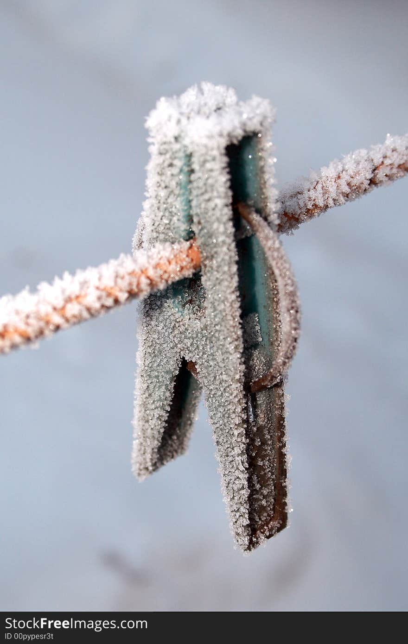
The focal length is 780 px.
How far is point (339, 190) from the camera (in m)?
0.14
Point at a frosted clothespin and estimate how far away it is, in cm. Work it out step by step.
Location: (216, 302)
Opposite edges: (207, 83), (239, 546)
Span in the image = sqrt((239 - 207)**2 + (546 - 83)**2) = 464 px
Real span ~ 7.7 cm
Distance = focal length * real span / span in the image = 780 * 7.7 / 464 = 12.9 cm
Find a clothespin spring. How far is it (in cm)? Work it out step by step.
Location: (283, 297)
Opposite edges: (249, 205), (281, 381)
Span in the image = sqrt((281 - 249)**2 + (381 - 205)**2) = 179 px
Real span ~ 2.7 cm
Distance = focal length * real span / span in the image = 780 * 2.7 / 179 = 11.8 cm
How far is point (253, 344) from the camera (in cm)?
13.3
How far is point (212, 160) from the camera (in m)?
0.11
